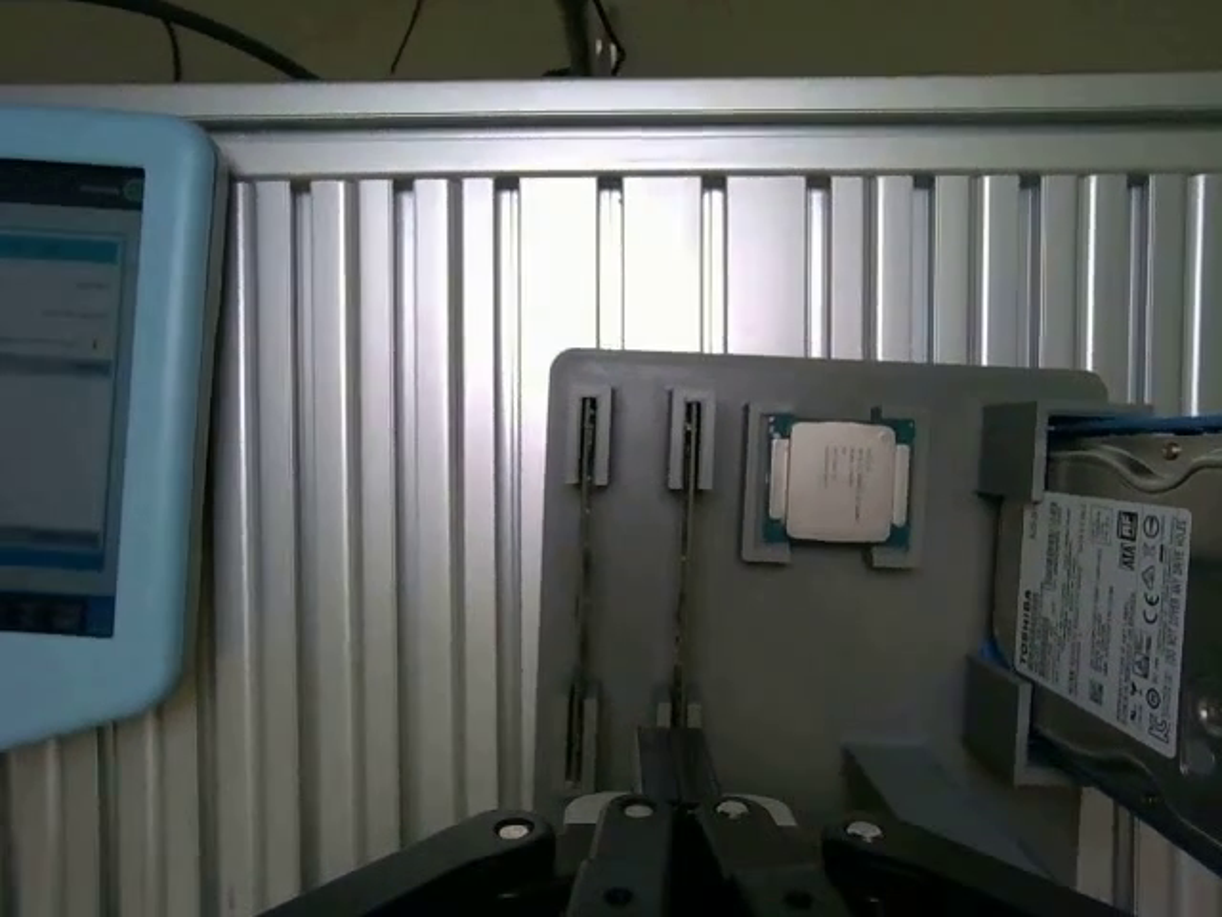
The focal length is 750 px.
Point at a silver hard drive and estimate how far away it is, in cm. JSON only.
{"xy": [1127, 612], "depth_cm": 20.1}
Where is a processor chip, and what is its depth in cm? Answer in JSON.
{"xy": [841, 478], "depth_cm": 26.6}
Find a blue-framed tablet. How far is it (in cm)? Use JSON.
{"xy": [77, 383], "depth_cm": 26.1}
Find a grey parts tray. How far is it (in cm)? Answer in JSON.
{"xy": [802, 688], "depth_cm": 28.2}
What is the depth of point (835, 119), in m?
0.285
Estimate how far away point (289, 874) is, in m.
0.295
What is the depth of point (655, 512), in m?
0.282
